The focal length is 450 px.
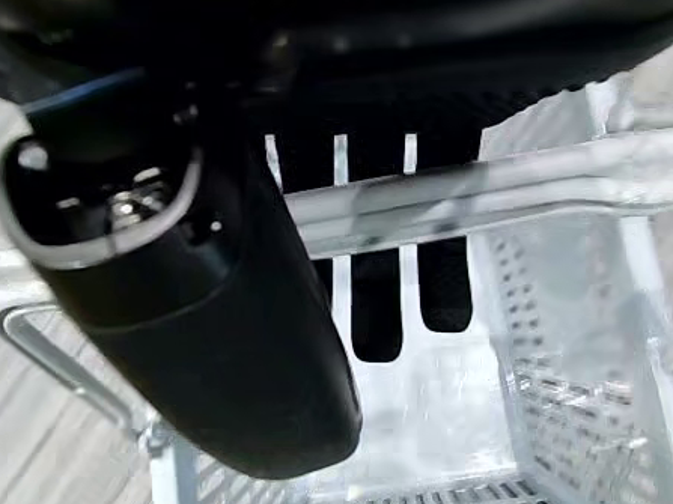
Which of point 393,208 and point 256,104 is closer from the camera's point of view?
point 256,104

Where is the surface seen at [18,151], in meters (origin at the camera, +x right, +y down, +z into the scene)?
(-0.039, -0.012, 0.057)

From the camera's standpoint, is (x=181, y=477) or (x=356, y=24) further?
(x=181, y=477)

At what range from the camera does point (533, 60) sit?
2.32 inches

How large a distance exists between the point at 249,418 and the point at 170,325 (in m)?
0.03

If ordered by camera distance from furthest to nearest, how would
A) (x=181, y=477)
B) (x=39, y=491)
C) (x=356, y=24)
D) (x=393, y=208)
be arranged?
1. (x=39, y=491)
2. (x=181, y=477)
3. (x=393, y=208)
4. (x=356, y=24)

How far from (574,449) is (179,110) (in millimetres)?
327

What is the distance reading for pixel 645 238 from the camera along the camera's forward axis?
216 mm

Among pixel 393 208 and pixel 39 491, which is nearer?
pixel 393 208

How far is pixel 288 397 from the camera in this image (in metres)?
0.08

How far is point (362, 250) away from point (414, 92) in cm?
5.4

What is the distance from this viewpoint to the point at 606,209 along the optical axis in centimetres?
12.2

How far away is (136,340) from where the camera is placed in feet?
0.20

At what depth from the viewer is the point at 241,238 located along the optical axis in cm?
5.9

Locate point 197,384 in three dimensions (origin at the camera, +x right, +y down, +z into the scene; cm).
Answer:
(-2.2, 2.1, 7.0)

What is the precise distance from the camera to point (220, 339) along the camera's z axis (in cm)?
6.4

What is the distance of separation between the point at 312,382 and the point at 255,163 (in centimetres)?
4.0

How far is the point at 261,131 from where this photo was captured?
6.8 centimetres

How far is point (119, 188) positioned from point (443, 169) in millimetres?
74

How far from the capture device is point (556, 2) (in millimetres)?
52

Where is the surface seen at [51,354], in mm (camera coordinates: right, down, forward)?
(-110, 40, 175)

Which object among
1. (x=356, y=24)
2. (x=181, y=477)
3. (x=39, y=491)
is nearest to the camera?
(x=356, y=24)

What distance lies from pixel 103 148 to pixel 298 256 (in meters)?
0.03
